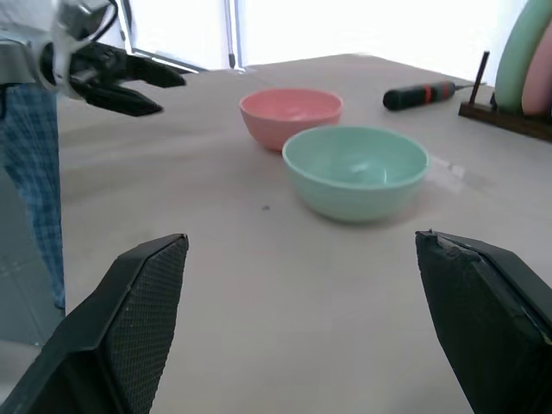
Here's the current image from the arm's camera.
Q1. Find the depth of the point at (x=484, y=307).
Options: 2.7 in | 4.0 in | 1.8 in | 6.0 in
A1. 2.7 in

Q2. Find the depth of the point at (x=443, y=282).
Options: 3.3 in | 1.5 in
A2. 3.3 in

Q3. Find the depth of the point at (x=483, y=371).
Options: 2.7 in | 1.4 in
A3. 2.7 in

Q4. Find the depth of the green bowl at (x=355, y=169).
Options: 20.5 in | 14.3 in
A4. 14.3 in

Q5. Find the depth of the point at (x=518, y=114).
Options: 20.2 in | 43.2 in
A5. 20.2 in

